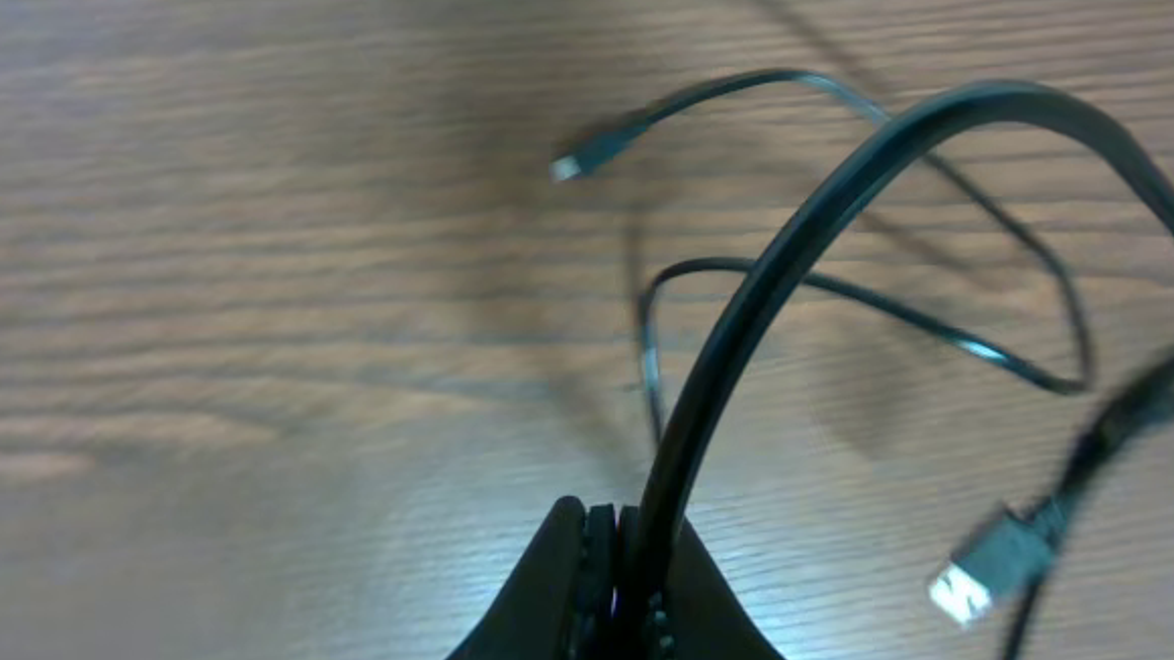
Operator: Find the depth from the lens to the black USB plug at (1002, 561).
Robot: That's 24.0 cm.
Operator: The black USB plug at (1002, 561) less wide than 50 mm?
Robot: yes
